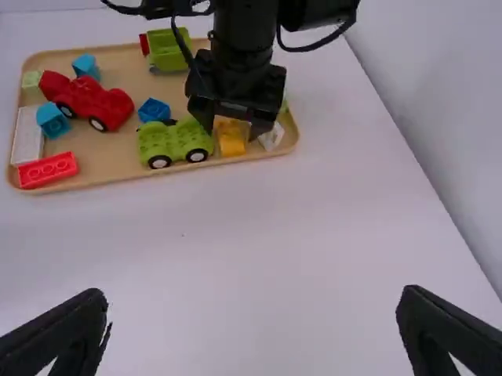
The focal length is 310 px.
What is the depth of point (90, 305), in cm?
8.6
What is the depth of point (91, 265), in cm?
33.6
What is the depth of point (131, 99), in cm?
43.3
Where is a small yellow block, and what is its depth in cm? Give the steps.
Position in the image: (229, 132)
Edges: (218, 139), (242, 135)
Apparent span = √((242 - 218)² + (139 - 135)²) = 24 px
Real span ≈ 3.4 cm
Distance from the camera = focal length × real span / apparent span = 310 × 3.4 / 24 = 43.9 cm
